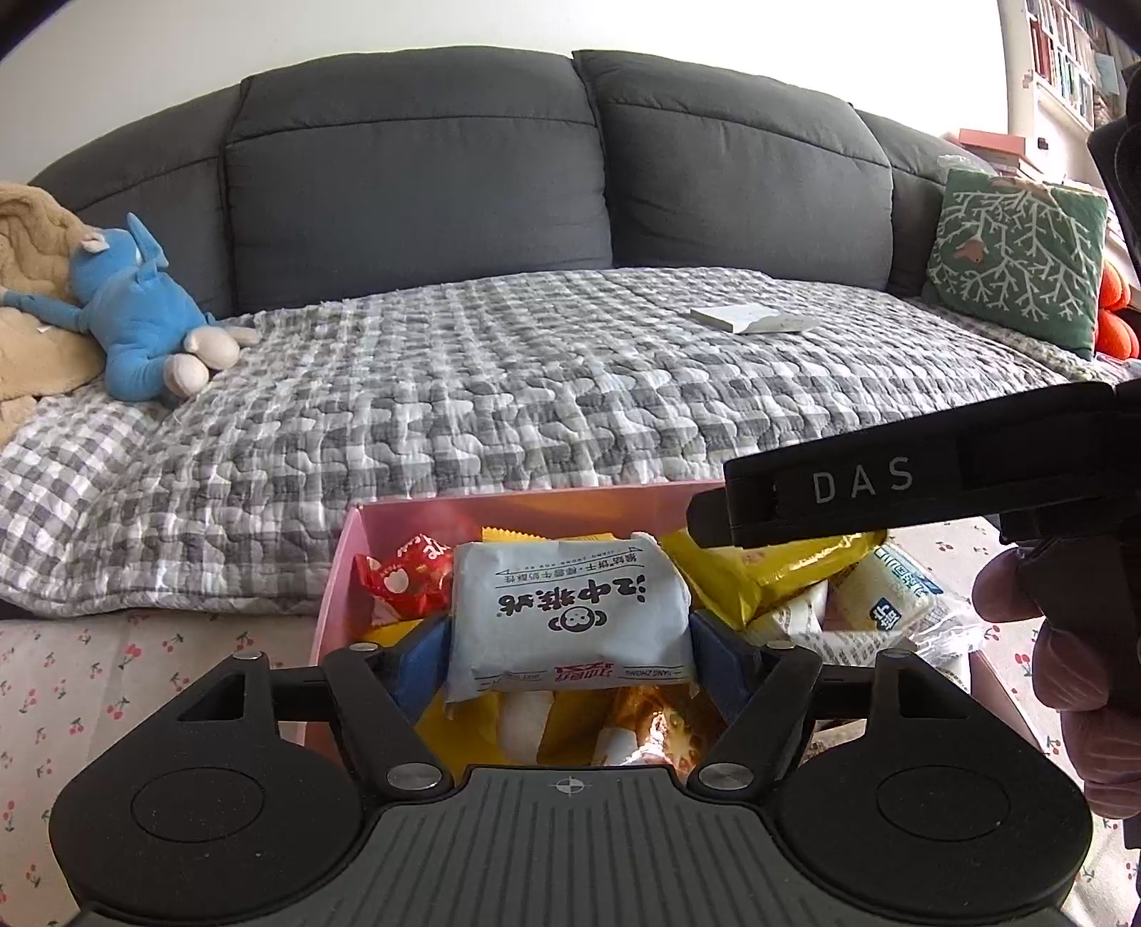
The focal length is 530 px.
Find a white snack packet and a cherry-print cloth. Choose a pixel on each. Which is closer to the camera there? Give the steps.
White snack packet: pixel (540, 612), depth ~ 13.5 cm
Cherry-print cloth: pixel (132, 658), depth ~ 20.8 cm
Compare the depths: 13.5 < 20.8
Closer to the camera: white snack packet
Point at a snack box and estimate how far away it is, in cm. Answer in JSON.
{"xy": [374, 529], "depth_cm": 24.0}
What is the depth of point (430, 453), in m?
0.288
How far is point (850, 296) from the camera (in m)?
0.723
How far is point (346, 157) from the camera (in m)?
0.585
